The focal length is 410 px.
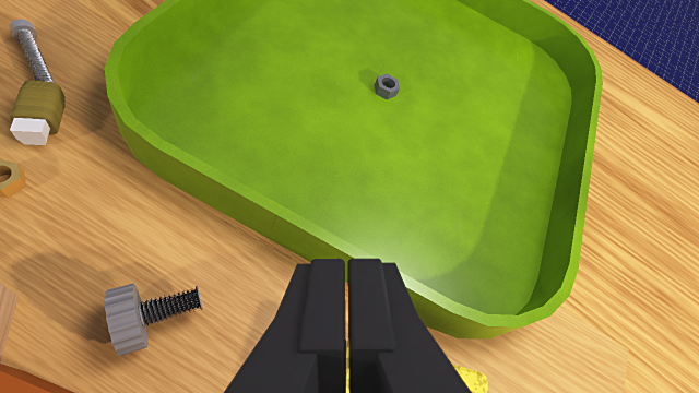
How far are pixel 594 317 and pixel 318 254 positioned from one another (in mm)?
184

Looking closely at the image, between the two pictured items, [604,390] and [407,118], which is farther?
[407,118]

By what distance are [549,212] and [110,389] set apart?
280mm

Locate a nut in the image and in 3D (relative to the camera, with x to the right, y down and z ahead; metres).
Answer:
(13, 180), at (-0.165, -0.008, 0.202)

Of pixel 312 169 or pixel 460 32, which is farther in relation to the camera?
pixel 460 32

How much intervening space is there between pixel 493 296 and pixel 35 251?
24.4 centimetres

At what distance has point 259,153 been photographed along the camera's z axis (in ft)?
0.828

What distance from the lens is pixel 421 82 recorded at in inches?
12.72

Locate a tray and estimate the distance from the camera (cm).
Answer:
(370,162), 27.1 cm

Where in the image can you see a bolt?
[138, 314]

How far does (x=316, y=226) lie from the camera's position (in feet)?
0.675

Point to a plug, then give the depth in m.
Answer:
[37,111], 0.214 m

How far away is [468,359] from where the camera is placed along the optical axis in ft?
0.739

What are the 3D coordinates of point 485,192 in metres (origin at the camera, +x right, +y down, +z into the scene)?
(0.094, -0.003, 0.284)

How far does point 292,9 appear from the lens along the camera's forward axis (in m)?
0.326

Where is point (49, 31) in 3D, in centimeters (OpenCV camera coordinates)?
(-19.1, -10.5, 26.0)

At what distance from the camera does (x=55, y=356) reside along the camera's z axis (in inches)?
7.02

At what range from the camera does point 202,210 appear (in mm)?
228

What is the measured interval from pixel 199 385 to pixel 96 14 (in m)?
0.250

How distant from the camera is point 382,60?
32.4 centimetres
